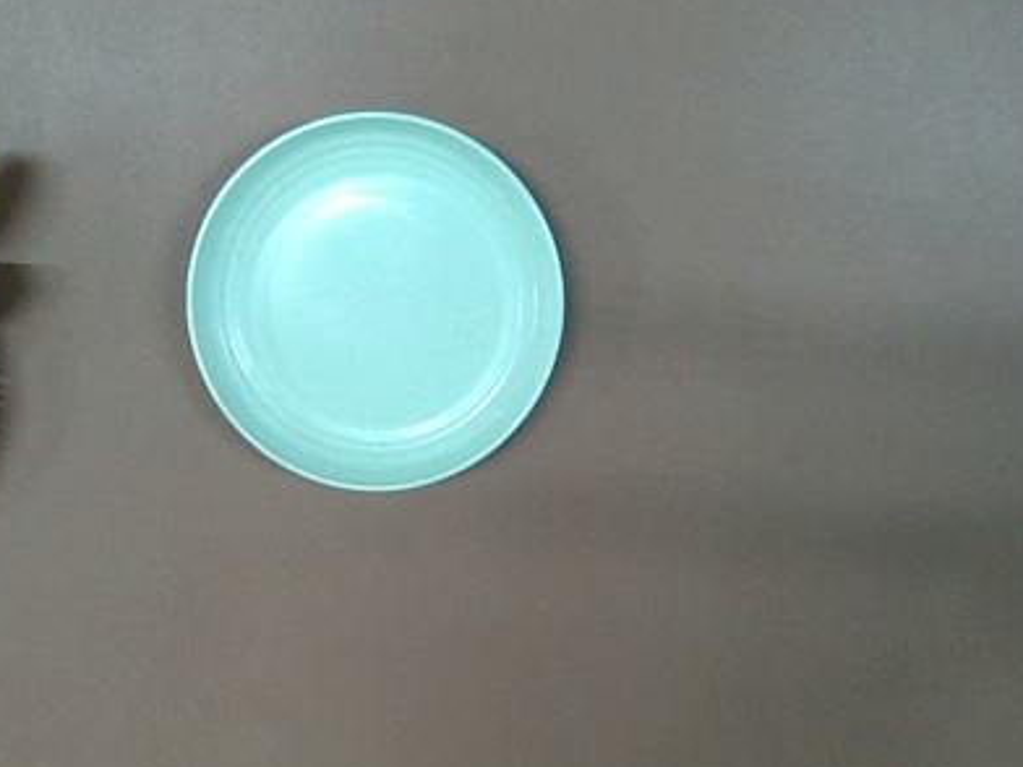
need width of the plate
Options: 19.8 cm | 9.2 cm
19.8 cm
